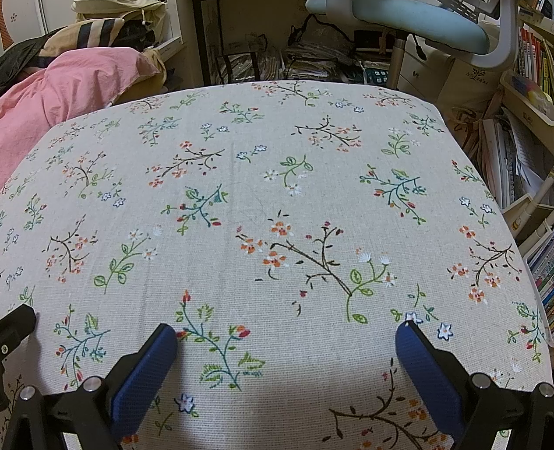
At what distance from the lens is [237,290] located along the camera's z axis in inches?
4.93

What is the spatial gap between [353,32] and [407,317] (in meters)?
1.661

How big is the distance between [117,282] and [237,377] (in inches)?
3.37

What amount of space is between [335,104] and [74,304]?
26.4cm

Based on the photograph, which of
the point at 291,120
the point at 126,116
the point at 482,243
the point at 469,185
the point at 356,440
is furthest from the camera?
the point at 126,116

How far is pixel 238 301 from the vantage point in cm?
12.1

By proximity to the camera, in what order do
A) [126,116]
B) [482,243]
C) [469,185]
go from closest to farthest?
[482,243] < [469,185] < [126,116]

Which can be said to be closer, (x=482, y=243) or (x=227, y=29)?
(x=482, y=243)

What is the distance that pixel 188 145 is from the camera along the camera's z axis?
0.207m

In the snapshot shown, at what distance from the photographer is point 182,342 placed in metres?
0.109

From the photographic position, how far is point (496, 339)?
9.5cm

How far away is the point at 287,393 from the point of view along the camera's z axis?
9.4cm

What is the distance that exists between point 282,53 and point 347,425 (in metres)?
1.455

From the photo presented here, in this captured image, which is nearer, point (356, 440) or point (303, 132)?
point (356, 440)

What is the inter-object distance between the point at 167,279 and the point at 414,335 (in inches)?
4.69

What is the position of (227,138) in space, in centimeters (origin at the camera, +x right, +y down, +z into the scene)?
(-4.0, -7.0, 20.8)

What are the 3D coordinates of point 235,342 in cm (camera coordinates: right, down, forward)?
(-1.9, 5.1, 10.9)

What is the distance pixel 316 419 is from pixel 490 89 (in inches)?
36.37

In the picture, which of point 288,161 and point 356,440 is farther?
point 288,161

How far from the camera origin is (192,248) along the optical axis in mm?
142

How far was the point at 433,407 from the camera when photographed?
60 mm

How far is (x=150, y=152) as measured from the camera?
0.205 metres

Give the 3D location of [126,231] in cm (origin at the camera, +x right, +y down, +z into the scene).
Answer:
(-9.5, 0.2, 15.3)
